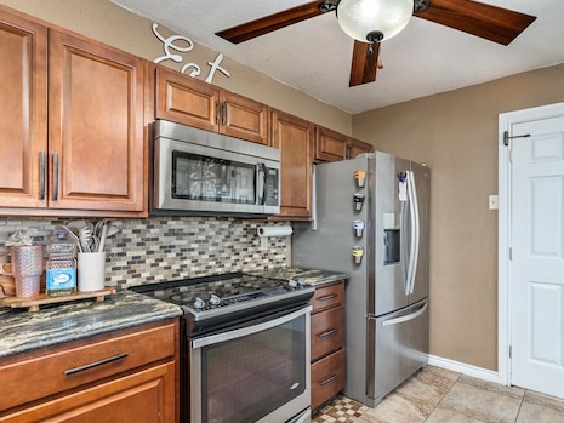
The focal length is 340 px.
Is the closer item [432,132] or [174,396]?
[174,396]

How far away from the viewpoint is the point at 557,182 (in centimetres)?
227

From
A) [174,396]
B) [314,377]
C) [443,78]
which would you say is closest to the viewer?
[174,396]

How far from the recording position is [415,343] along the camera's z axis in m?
2.66

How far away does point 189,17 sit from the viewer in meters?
2.11

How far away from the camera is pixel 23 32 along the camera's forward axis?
4.90 feet

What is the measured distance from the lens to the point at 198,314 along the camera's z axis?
4.98 feet

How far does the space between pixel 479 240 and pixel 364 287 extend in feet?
3.73

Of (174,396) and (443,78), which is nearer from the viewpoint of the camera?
(174,396)

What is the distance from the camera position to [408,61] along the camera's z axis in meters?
2.41

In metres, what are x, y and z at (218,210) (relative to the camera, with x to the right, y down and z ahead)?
(-0.34, 0.00, 1.98)

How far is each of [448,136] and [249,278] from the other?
2.08 meters

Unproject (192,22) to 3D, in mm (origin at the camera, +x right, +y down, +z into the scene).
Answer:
(-516, -1118, 2156)

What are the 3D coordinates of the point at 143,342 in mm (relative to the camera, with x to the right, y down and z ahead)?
(-554, 538, 1458)

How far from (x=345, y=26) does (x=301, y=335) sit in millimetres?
1607

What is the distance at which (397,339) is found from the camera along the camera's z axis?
2.46m

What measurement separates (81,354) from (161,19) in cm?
185

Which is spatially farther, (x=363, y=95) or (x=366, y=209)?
(x=363, y=95)

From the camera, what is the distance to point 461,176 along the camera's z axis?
2.78 meters

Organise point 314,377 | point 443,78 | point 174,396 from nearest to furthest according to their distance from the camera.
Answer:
point 174,396 < point 314,377 < point 443,78

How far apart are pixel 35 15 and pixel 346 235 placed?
81.0 inches

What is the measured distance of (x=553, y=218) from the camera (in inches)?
89.8

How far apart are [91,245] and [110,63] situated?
0.88 meters
